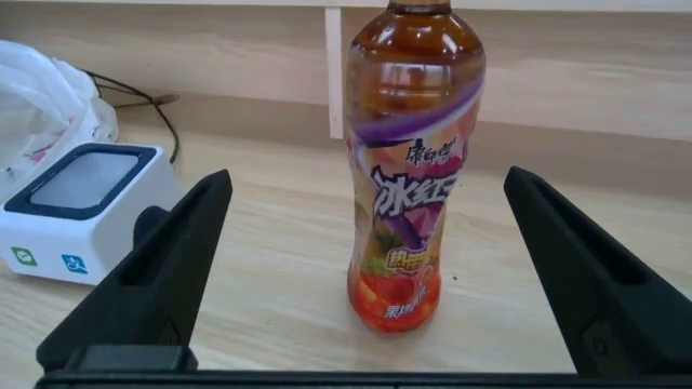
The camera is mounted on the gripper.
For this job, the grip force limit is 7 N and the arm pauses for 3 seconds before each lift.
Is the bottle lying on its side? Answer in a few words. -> No, it's standing upright.
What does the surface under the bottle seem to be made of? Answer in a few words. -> Light-coloured wood
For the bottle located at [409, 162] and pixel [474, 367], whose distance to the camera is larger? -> Pixel [474, 367].
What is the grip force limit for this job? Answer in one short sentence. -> The grip force limit is 7 N.
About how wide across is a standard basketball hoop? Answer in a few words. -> About 45 cm (18 inches)
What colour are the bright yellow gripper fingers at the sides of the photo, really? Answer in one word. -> Black
